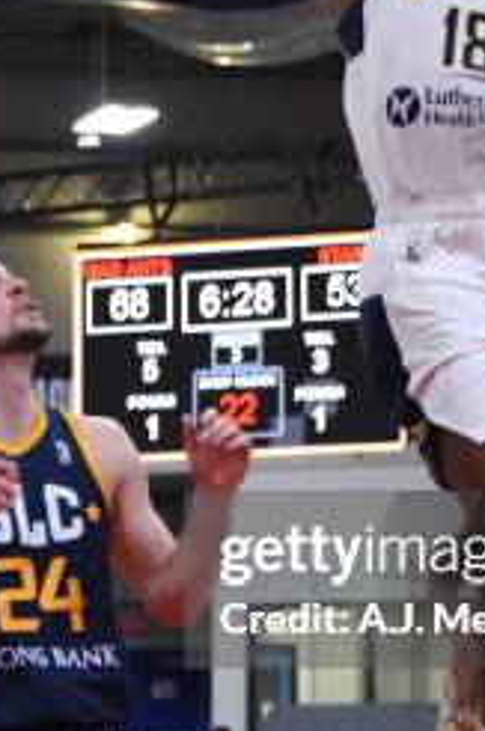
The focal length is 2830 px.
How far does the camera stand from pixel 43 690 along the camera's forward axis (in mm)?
5399

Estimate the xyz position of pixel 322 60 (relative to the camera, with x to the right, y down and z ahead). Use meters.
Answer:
(0.90, -3.40, 31.47)

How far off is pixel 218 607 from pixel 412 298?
5.66 ft

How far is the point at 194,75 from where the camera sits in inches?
1253

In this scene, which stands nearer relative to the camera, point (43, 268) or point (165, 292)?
point (165, 292)

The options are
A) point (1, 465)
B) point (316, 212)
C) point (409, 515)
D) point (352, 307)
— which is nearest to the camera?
point (1, 465)

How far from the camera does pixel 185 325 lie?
18.7 meters

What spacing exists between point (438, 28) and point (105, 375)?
13348mm

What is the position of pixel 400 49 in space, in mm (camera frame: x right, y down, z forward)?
(320, -644, 5726)

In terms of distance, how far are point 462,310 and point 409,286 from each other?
0.13m

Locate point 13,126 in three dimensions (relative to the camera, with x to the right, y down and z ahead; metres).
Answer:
(-2.58, -2.70, 31.88)

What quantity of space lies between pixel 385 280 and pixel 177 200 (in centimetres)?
2353

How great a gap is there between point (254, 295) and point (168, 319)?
2.04ft

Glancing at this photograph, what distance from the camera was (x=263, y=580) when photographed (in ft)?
23.4

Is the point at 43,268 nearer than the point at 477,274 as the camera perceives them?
No

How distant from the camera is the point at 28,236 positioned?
32.1 meters

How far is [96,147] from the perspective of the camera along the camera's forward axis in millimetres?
31797

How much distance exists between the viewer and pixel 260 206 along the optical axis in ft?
106

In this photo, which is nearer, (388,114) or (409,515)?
(388,114)

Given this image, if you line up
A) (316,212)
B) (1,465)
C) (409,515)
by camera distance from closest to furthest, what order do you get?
(1,465), (409,515), (316,212)

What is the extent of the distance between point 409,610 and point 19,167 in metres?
25.1

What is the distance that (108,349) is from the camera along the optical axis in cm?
1899

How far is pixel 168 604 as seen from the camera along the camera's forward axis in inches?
217
